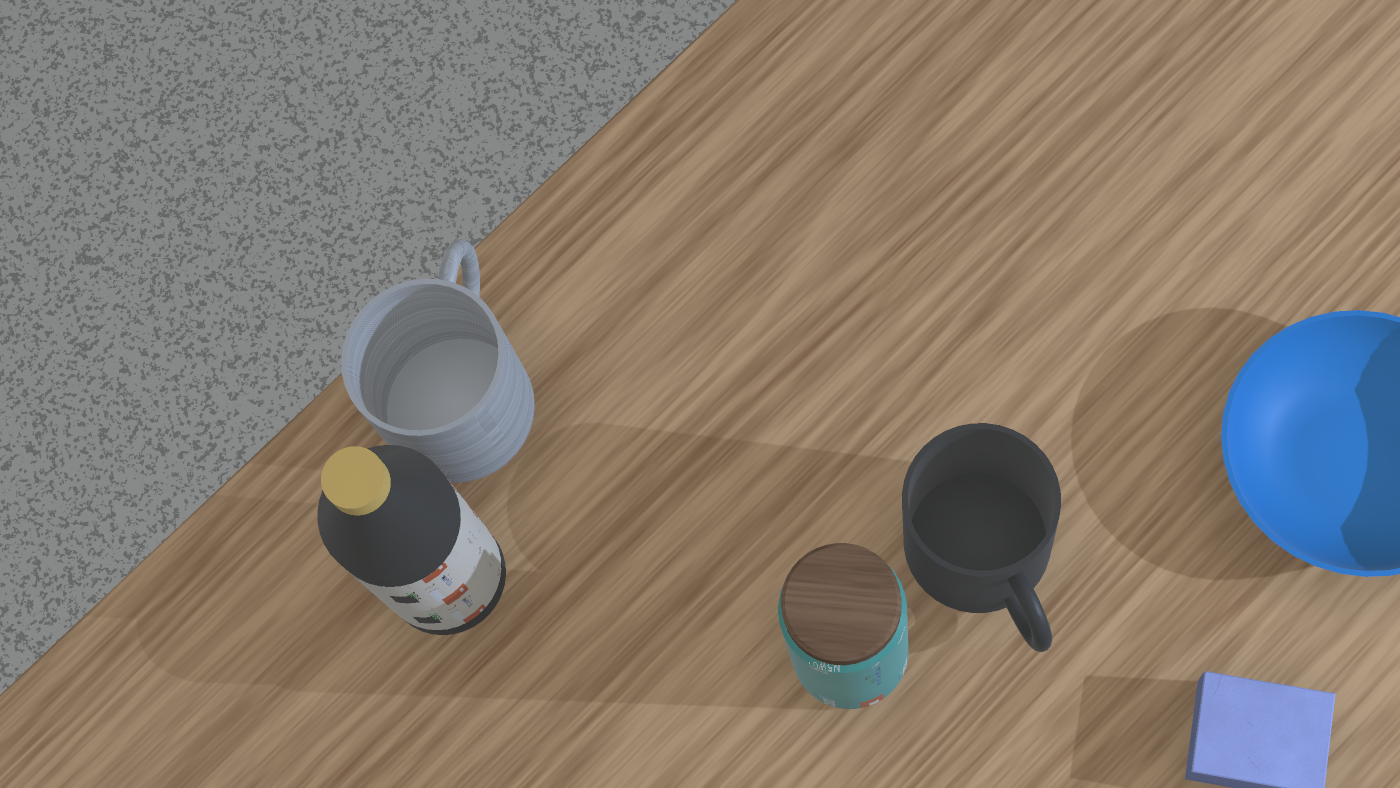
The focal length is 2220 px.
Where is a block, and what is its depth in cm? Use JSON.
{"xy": [1259, 734], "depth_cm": 113.0}
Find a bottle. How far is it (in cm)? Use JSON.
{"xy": [410, 538], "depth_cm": 106.7}
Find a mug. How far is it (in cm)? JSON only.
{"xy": [983, 523], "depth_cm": 120.4}
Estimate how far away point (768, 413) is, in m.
1.239
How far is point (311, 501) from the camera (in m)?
1.249
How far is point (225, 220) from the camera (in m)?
2.078
